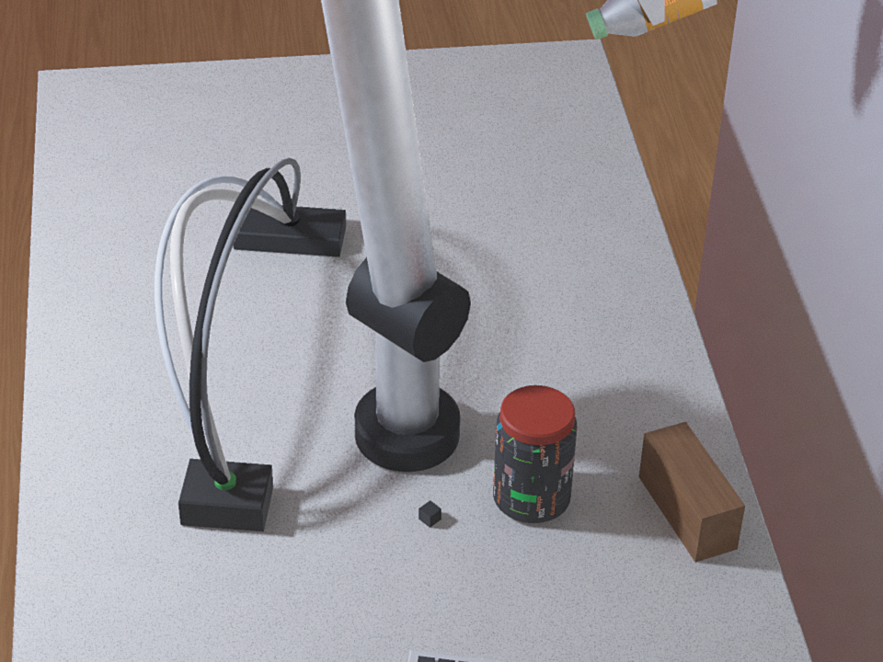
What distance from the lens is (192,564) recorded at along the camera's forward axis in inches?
76.03

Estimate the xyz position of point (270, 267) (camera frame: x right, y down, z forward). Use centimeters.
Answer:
(-20.0, -7.5, 227.5)

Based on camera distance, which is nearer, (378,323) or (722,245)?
(378,323)

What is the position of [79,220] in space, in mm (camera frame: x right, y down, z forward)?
(-434, -133, 2334)

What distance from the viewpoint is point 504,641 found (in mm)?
1867

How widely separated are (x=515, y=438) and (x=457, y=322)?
0.132 meters

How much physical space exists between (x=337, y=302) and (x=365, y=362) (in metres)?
0.108

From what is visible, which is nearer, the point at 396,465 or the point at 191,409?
the point at 191,409

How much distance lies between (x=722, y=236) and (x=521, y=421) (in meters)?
0.997

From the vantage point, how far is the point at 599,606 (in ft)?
6.237

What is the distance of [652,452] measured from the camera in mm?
1981

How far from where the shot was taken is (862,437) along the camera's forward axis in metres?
2.254

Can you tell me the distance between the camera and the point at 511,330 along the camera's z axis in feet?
7.218

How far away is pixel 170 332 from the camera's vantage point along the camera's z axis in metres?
2.187

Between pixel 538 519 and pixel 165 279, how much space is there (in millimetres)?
565

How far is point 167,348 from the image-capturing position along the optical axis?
6.404 ft

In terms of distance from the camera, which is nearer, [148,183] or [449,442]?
[449,442]
